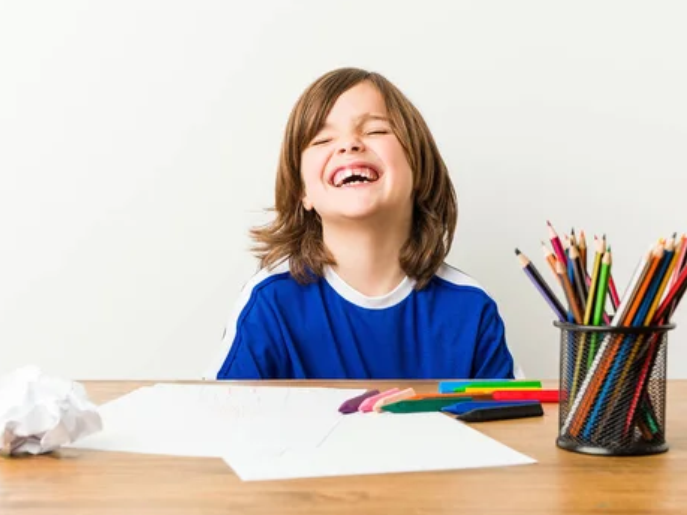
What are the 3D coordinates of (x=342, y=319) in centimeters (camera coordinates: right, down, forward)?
(0, 9, 151)

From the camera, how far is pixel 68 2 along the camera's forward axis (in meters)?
1.90

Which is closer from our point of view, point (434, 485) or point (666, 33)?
point (434, 485)

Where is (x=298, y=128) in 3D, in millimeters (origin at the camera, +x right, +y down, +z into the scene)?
(-71, -205, 1578)

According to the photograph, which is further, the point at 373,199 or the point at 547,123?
the point at 547,123

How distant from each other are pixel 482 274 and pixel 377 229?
0.46m

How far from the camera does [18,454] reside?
0.79 meters

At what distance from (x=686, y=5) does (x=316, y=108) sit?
32.1 inches

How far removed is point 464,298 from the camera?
1548 mm

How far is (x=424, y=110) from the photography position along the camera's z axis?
1.86m

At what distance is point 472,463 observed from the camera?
2.40 ft

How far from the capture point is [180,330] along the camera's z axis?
6.33 feet

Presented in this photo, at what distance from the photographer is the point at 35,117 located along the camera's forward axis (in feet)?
6.26

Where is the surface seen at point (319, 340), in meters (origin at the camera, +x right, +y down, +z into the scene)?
(-0.04, 0.12, 1.49)

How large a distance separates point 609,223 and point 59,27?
1117 millimetres

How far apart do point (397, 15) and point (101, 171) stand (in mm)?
638

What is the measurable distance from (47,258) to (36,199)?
0.37 ft

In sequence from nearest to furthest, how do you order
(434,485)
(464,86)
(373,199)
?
(434,485), (373,199), (464,86)

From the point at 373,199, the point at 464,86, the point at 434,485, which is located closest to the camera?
the point at 434,485

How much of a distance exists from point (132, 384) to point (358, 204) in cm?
48

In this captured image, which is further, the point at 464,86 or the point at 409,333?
the point at 464,86

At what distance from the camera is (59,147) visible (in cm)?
191

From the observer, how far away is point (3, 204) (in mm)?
1925
